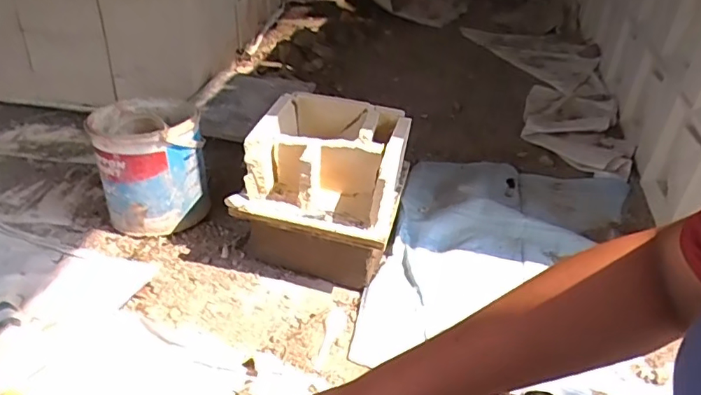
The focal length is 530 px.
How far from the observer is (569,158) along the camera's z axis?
1193 millimetres

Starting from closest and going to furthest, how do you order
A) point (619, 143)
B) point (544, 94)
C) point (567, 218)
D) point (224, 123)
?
1. point (567, 218)
2. point (224, 123)
3. point (619, 143)
4. point (544, 94)

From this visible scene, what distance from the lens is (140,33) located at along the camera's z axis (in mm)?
1185

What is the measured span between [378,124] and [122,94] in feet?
2.342

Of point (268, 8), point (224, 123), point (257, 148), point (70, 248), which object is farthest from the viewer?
point (268, 8)

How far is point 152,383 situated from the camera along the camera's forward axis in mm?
659

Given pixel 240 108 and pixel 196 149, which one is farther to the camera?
pixel 240 108

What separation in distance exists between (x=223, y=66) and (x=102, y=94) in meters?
0.295

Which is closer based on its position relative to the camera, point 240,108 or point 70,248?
point 70,248

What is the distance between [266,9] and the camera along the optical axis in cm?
175.9

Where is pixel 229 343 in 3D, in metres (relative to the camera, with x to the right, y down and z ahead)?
(-0.166, 0.199, 0.722)

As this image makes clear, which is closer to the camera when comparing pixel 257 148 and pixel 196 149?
pixel 257 148

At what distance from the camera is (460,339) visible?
383 mm

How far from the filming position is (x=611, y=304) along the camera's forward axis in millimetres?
374

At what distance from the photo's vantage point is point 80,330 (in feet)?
2.337

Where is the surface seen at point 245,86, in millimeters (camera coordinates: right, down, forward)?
(-246, -259, 1234)

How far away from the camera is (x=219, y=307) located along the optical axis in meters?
0.780

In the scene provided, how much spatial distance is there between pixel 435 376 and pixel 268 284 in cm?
47.8

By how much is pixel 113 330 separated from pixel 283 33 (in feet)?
4.012

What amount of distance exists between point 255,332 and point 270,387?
0.378 ft

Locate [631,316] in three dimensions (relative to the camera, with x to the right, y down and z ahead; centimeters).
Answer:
(19.9, 8.4, 37.4)

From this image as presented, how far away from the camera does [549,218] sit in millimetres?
992

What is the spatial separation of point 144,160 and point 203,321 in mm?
270
